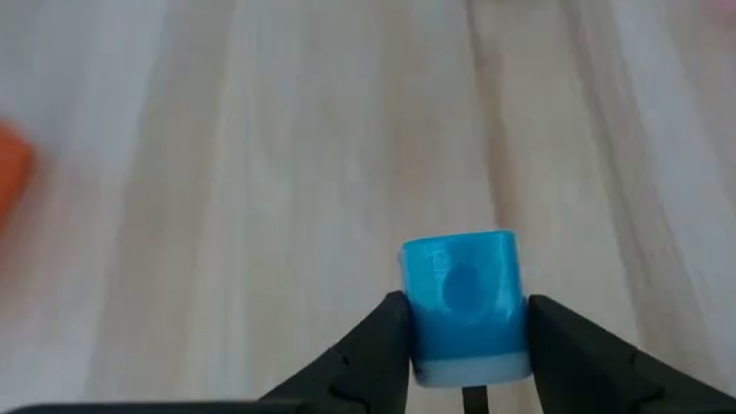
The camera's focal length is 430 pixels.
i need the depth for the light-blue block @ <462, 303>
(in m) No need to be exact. 0.09 m or so.
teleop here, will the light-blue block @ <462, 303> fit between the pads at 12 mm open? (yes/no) No.
